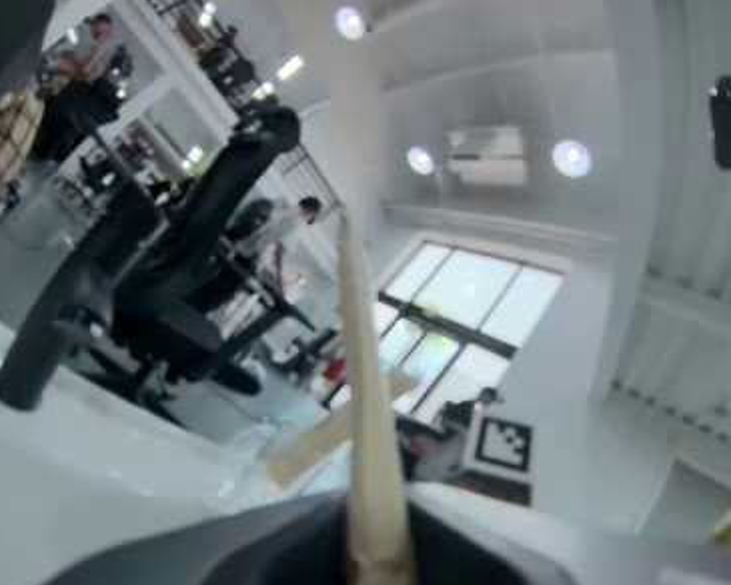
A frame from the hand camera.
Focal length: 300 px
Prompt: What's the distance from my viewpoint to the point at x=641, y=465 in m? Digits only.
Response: 2.12

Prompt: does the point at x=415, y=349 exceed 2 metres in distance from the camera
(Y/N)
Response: Y

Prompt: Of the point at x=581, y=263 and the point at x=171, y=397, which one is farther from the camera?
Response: point at x=581, y=263

